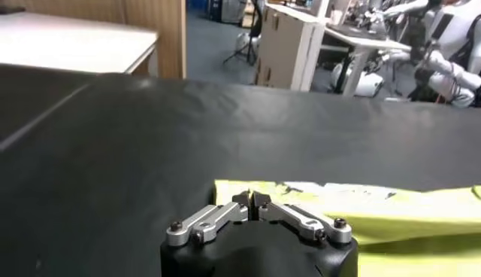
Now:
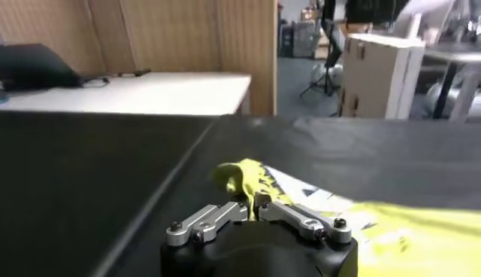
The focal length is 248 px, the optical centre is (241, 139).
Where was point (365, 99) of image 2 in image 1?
[276, 70]
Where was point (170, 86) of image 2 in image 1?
[49, 33]
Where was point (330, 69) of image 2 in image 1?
[253, 39]
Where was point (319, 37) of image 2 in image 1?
[246, 3]
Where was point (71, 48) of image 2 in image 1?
out of view
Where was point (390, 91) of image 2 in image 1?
[295, 64]
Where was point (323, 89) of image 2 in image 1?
[246, 58]
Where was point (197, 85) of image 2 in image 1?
[87, 36]
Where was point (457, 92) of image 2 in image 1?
[354, 71]
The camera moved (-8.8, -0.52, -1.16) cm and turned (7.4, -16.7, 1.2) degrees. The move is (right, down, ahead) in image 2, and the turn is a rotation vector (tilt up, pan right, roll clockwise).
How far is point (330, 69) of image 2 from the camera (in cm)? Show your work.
Same point in image 1: (253, 39)
Lens distortion: small
Corrected for the turn = (253, 39) rotated by (-7.4, 16.7, -1.2) degrees = (325, 69)
Shift in x = 325 - 330 = -5 px, too small to triangulate
Depth by eye: about 369.1 cm
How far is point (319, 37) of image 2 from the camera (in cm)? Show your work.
Same point in image 1: (246, 3)
Lens distortion: small
Corrected for the turn = (246, 3) rotated by (-7.4, 16.7, -1.2) degrees = (316, 36)
Shift in x = 316 - 319 = -3 px, too small to triangulate
Depth by eye: about 537.9 cm
